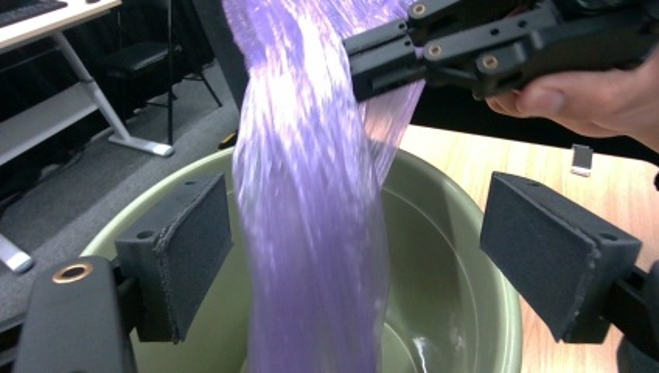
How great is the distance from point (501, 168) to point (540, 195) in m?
0.429

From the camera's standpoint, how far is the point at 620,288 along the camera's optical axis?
0.200ft

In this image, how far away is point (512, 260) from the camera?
0.277 feet

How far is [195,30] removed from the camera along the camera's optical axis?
223.7 cm

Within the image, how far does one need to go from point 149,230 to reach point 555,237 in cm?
8.4

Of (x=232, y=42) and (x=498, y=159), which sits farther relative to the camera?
(x=232, y=42)

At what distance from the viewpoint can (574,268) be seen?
0.065 metres

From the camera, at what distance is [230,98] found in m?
2.172

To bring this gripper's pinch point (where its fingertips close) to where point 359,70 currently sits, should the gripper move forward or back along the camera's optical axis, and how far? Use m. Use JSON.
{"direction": "forward", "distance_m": 0.035}

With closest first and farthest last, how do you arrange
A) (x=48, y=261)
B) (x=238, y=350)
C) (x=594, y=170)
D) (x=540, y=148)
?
(x=238, y=350) → (x=594, y=170) → (x=540, y=148) → (x=48, y=261)

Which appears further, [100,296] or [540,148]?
[540,148]

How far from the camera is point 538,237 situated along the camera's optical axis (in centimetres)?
7.5

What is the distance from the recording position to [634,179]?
0.419m

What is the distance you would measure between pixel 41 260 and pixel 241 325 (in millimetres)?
1550

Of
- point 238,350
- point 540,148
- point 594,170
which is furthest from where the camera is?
point 540,148

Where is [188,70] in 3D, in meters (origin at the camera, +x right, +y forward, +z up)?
(-0.961, 2.291, 0.792)

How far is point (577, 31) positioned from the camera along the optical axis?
0.124 m

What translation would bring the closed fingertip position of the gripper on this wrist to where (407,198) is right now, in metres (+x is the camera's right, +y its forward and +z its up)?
(0.041, 0.104, 0.000)

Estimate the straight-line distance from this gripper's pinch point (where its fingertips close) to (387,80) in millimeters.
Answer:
70

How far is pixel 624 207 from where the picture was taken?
0.392 m

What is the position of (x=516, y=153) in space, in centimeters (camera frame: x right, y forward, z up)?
(27.0, 48.4, 4.9)

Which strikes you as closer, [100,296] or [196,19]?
[100,296]

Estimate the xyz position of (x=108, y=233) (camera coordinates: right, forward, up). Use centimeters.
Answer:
(-12.8, 19.3, -2.7)

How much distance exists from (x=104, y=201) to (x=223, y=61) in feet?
2.859

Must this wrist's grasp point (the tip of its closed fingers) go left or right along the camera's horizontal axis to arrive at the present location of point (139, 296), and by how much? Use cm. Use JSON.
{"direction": "left", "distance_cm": 4.8}

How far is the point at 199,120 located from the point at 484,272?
2111 millimetres
